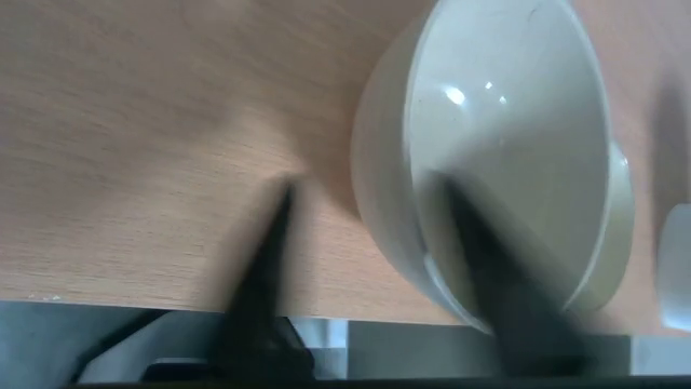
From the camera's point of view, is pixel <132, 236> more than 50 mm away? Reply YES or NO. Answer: YES
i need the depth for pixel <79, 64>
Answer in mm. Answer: 117 mm
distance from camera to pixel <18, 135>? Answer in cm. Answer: 10.9 cm
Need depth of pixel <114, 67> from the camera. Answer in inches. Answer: 4.8 in
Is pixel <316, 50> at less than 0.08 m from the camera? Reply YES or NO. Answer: NO
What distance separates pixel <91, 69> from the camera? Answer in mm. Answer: 119 mm
